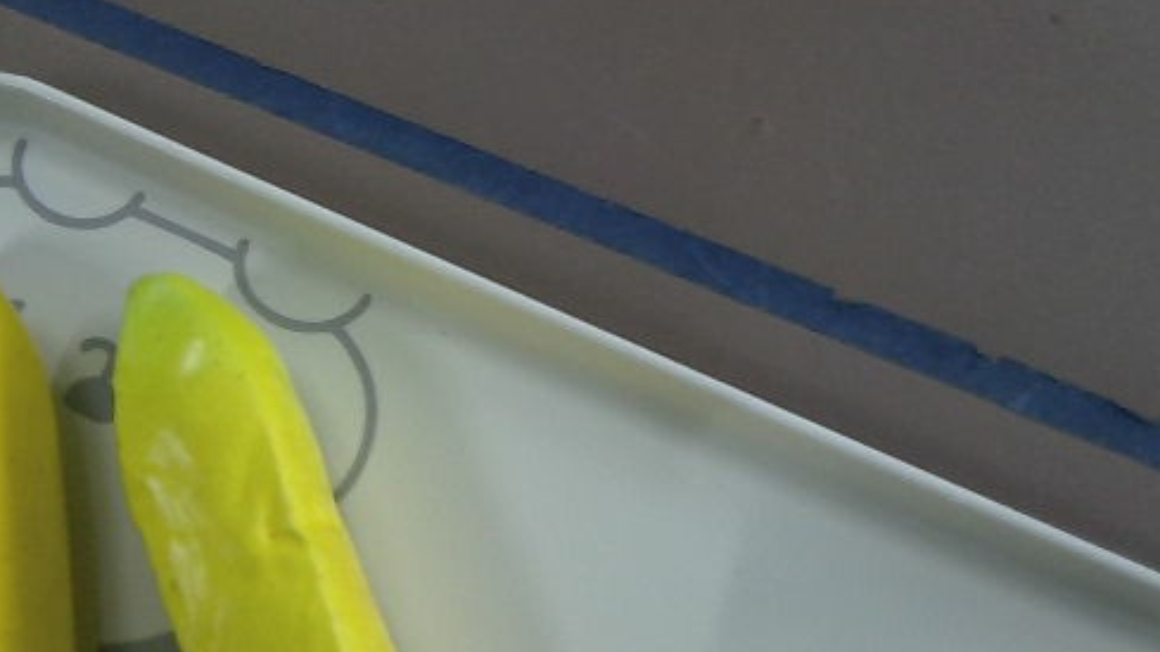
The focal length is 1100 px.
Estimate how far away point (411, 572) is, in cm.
21.8
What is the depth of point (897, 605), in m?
0.214
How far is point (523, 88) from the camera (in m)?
0.245
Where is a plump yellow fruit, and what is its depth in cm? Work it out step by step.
Pixel: (271, 610)
Opposite edges: (147, 551), (328, 485)
Apparent size = sqrt((328 - 147)^2 + (551 - 485)^2) = 193 px
True size: about 3.3 cm
Depth = focal length * true size / apparent size = 1100 * 3.3 / 193 = 18.8 cm
